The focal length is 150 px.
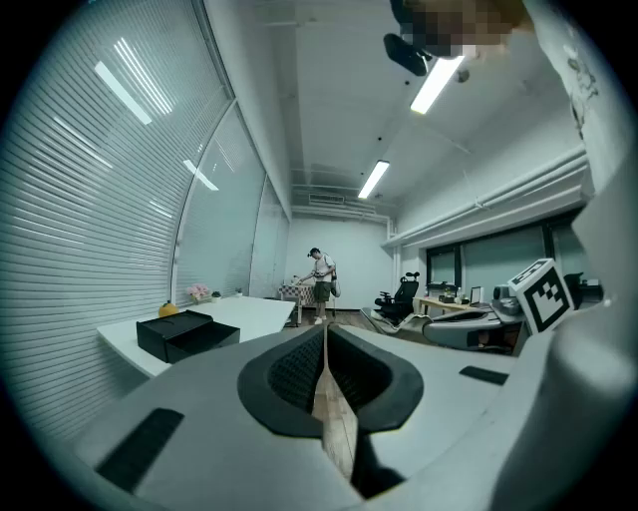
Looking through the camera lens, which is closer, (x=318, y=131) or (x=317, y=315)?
(x=318, y=131)

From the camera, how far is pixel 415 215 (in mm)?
3446

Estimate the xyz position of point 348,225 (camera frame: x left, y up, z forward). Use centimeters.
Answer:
(-85.2, 89.3, 450.7)

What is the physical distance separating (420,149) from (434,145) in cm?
28.5

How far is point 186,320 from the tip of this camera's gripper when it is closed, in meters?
0.61

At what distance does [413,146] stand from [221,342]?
11.988 feet

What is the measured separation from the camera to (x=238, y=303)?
104.9 cm

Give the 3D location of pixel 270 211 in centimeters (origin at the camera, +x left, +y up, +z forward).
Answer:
(84.5, 73.0, 242.1)

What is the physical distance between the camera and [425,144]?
6.949ft

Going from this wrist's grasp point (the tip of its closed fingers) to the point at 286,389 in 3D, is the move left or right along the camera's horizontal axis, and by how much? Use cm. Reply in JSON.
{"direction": "left", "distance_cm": 2.6}

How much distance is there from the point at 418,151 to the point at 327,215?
2842mm

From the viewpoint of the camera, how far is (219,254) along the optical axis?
1086mm

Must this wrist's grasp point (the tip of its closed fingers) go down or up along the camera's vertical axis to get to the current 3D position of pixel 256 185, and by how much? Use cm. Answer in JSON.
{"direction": "up", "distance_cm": 91.9}

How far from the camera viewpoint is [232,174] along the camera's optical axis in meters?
1.14

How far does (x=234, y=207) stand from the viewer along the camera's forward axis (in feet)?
4.13

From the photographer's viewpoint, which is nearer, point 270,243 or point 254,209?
point 254,209

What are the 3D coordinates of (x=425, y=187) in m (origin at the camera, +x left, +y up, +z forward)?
(-2.538, 1.630, 3.044)

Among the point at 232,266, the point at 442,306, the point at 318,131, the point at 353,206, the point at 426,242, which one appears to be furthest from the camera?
the point at 353,206

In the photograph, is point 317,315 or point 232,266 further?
point 317,315

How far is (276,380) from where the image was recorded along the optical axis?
5.7 cm

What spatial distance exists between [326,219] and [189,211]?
4.01 meters

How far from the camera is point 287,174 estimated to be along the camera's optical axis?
3.24 m

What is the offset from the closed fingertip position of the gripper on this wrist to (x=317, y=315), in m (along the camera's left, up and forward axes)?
(0.076, -1.315, 3.074)

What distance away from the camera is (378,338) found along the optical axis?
0.271 feet

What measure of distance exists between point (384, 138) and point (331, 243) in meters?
2.92

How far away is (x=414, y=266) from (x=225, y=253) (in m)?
3.94

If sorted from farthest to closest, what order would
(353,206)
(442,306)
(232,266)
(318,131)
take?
(353,206) → (318,131) → (442,306) → (232,266)
